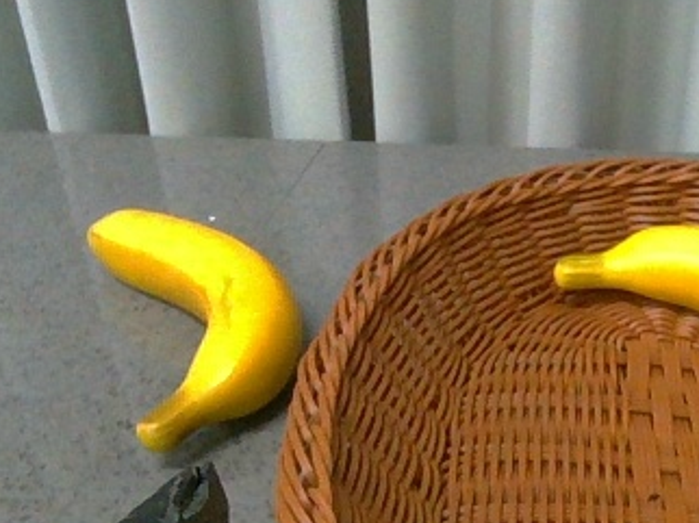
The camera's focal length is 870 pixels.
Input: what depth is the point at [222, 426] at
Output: Roughly 359 mm from the viewpoint.
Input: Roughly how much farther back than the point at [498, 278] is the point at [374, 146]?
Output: My estimate is 246 mm.
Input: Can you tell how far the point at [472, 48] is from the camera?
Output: Around 635 mm.
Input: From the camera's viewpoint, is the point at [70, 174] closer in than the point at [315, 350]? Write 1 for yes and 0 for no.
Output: 0
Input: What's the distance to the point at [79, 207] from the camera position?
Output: The camera is 565 mm from the point at [79, 207].
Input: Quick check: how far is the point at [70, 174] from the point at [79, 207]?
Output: They're about 58 mm apart.
